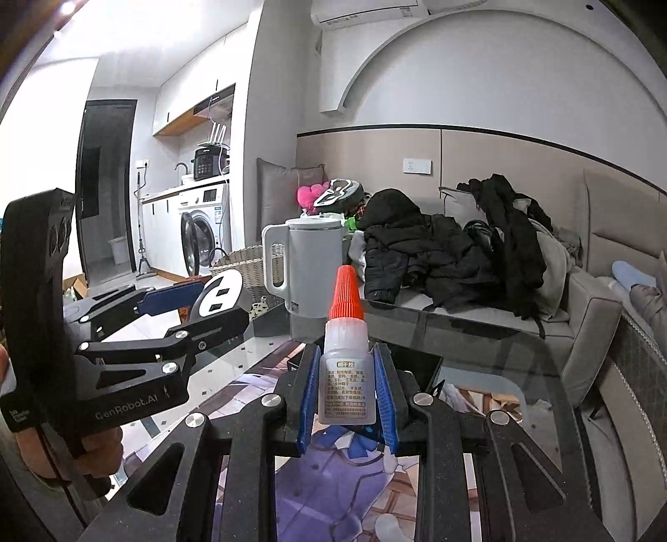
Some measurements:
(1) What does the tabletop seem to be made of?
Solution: The tabletop seems to be made of glass.
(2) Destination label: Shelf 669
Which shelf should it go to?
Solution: It should go to shelf 669.
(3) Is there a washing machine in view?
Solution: Yes, there is.
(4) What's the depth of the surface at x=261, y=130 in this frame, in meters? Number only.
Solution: 1.279
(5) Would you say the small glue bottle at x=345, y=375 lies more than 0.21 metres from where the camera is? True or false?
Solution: False
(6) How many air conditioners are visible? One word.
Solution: One
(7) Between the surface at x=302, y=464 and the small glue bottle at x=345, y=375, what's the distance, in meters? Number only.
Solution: 0.202
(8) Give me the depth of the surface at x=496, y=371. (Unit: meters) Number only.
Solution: 0.381
